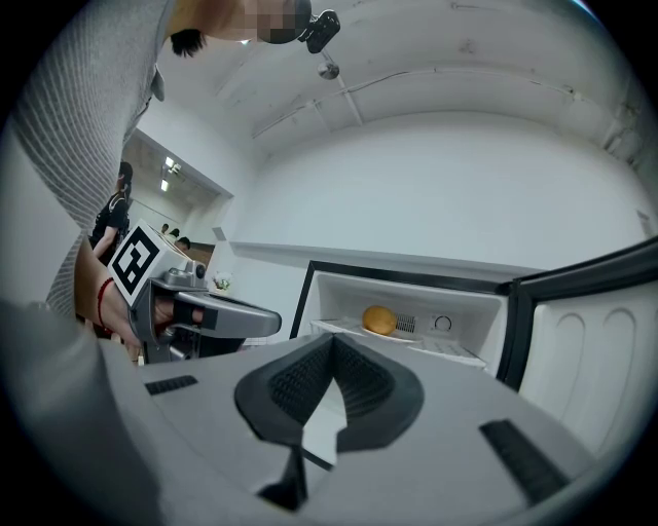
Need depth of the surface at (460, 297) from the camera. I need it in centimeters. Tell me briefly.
21.6 cm, roughly.
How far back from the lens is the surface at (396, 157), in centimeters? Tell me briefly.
Close to 127.2 cm.
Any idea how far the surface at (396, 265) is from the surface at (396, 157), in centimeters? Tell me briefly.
104.3 cm
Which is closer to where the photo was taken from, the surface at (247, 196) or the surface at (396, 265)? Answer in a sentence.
It looks like the surface at (396, 265) is nearer.
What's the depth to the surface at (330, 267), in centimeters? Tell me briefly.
Somewhere near 33.8 cm.
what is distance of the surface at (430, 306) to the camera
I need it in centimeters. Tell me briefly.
Approximately 38.6 cm.
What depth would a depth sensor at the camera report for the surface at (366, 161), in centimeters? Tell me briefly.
Close to 143.8 cm.
